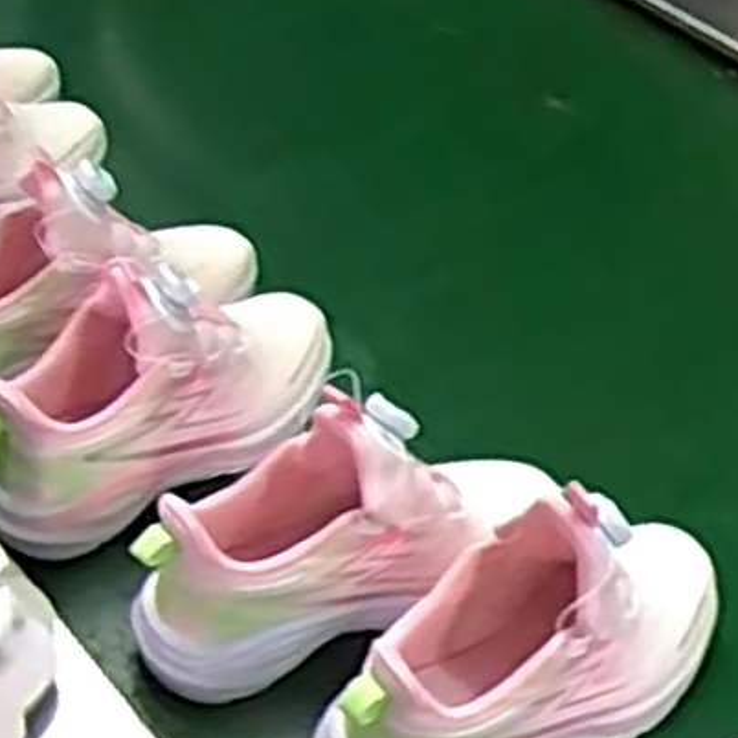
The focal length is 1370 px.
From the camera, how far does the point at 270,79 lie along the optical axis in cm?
135.8

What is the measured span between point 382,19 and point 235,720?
0.84 meters

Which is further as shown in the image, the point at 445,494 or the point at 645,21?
the point at 645,21

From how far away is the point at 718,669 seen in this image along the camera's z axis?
0.73 m

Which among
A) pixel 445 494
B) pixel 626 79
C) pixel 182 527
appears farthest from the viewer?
pixel 626 79

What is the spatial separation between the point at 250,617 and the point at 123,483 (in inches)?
4.81

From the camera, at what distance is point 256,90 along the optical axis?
1365 millimetres

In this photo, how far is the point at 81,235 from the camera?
0.79m

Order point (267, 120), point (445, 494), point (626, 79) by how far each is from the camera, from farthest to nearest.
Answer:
point (267, 120) → point (626, 79) → point (445, 494)

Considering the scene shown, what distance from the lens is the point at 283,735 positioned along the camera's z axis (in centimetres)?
70.5

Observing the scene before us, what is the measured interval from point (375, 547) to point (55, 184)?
0.28m

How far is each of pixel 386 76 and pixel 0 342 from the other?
61.4cm

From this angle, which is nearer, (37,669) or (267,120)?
(37,669)

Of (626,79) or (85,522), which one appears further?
(626,79)

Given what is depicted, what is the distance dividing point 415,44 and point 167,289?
0.65m

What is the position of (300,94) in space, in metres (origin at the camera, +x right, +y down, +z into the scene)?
(-0.067, -0.269, 1.345)

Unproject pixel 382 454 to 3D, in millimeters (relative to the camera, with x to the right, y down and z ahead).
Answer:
(7, 42, 670)

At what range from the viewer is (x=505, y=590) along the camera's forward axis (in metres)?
0.70

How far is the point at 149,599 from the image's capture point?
69.5 centimetres

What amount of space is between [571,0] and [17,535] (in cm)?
80.2

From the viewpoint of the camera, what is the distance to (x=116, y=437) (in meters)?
0.73

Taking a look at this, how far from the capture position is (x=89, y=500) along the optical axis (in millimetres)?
740

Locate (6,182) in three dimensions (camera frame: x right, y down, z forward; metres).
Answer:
(-0.247, -0.127, 0.934)
